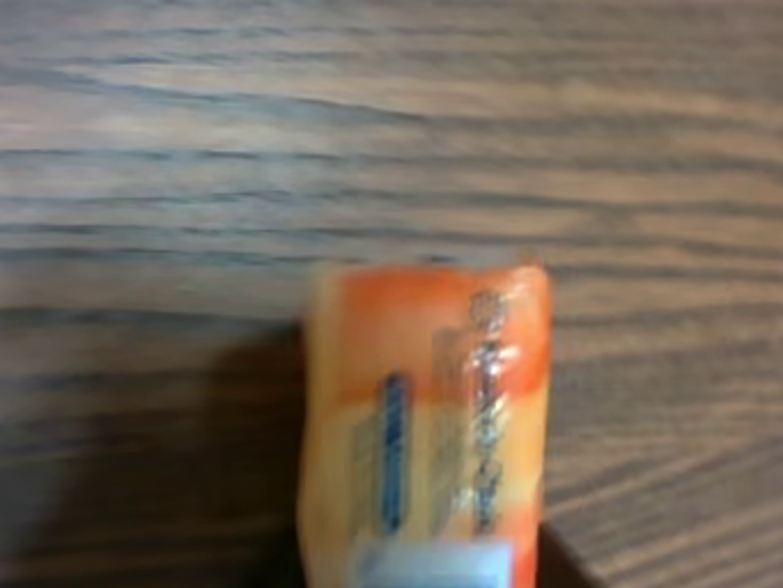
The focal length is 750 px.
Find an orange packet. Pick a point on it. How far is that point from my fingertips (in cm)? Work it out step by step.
Where the fingertips would meet: at (423, 557), depth ≈ 9.5 cm
Orange packet: at (428, 334), depth ≈ 6.6 cm
Forward = object depth - fingertip depth = 6.6 - 9.5 = -2.9 cm
Right of the fingertips ≈ 0.0 cm
Down from the fingertips ≈ -3.0 cm
Total distance = √(forward² + right² + down²) = √((-2.9)² + 0.0² + (-3.0)²) = 4.2 cm
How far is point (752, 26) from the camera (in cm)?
15.7
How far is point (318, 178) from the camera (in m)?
0.122
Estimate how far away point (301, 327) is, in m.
0.120
